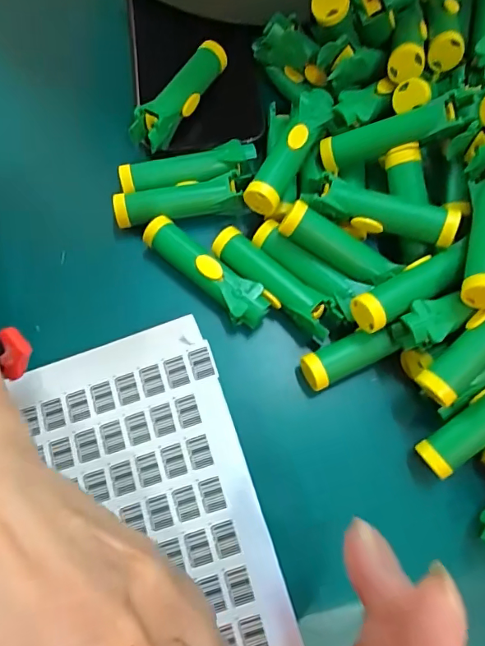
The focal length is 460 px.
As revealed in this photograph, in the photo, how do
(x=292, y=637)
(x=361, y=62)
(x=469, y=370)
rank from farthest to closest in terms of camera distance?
1. (x=361, y=62)
2. (x=469, y=370)
3. (x=292, y=637)

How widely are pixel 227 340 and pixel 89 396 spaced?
0.084 meters

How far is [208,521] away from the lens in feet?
0.698

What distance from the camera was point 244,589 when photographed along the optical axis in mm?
205

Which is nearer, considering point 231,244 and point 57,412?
point 57,412

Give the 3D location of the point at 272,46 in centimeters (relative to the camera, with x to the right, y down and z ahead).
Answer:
(1.8, -16.2, 27.2)

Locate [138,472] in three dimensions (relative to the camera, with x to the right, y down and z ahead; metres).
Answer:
(-0.050, 0.072, 0.222)

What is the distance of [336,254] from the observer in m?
0.249

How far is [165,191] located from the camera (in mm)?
267

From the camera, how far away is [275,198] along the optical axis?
0.252m

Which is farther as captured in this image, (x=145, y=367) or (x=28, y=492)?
(x=145, y=367)

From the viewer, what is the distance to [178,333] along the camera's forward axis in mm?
231

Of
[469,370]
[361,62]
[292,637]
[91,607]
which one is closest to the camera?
[91,607]

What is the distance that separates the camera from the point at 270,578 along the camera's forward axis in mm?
205

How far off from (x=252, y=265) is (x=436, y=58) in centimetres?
16.2

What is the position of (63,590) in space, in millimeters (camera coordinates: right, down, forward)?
(-49, 73, 126)

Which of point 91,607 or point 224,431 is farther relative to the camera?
point 224,431

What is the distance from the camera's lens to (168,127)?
270 mm

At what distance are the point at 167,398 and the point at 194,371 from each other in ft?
0.061

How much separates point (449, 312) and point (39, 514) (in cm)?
19.4

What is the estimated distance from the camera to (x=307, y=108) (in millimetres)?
267

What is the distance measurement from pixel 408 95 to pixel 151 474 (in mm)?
240

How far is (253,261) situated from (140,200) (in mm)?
75
